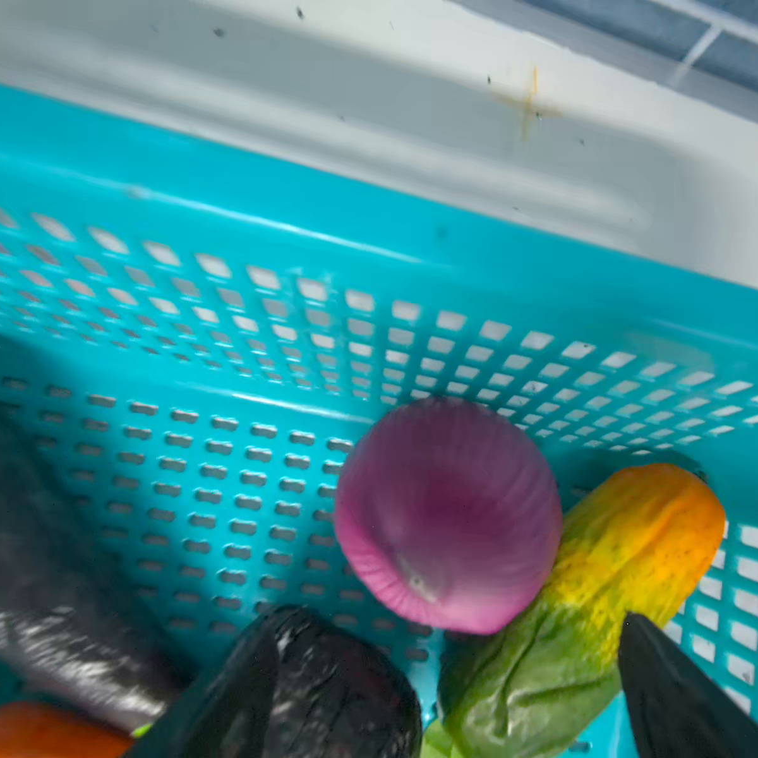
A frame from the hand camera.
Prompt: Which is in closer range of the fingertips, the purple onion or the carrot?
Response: purple onion

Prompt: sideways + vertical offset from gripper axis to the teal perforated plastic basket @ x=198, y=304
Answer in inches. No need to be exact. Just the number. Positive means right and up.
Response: (-2, 2)

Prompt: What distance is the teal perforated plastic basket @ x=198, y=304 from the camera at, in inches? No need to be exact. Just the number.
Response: 4

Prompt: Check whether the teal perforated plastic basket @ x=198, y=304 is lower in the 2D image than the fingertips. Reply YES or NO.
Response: NO.

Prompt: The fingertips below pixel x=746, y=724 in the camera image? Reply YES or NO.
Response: NO.

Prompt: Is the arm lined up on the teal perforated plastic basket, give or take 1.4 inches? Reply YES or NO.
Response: NO.

